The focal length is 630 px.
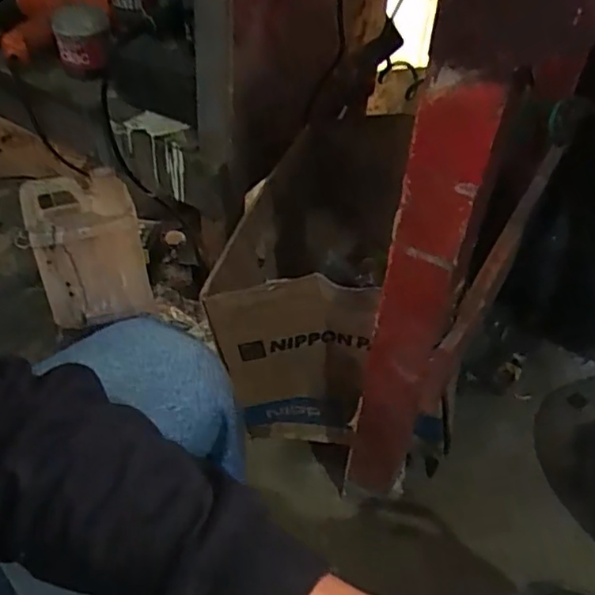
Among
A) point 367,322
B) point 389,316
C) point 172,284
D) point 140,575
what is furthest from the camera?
point 172,284

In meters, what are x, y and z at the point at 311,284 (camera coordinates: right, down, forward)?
(0.013, -0.013, 0.607)

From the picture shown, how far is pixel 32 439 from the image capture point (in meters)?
0.30

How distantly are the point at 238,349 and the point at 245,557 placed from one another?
15.57 inches

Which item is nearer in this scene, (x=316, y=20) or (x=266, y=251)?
(x=266, y=251)

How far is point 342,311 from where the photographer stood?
0.62 metres

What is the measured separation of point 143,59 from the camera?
2.424 feet

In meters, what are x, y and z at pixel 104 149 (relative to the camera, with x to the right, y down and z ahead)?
(-0.259, -0.198, 0.840)

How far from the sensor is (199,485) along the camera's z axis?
302 mm

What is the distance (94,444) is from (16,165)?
99.0 centimetres

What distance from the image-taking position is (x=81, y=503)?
0.29 m

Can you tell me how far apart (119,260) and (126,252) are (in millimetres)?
23

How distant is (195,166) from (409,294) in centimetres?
38.6

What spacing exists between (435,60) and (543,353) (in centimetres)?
65.7

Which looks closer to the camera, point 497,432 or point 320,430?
point 320,430

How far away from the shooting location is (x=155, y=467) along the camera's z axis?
12.15 inches

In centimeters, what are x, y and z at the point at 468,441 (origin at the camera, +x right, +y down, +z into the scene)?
(22.4, 18.9, 82.0)

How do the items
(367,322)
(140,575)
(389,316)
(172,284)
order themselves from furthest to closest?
(172,284)
(367,322)
(389,316)
(140,575)

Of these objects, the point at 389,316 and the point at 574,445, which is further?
the point at 574,445

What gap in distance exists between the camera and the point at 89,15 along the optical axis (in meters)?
0.82

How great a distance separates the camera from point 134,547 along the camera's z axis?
27.9 centimetres

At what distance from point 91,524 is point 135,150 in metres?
0.61

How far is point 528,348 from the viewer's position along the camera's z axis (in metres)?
0.91
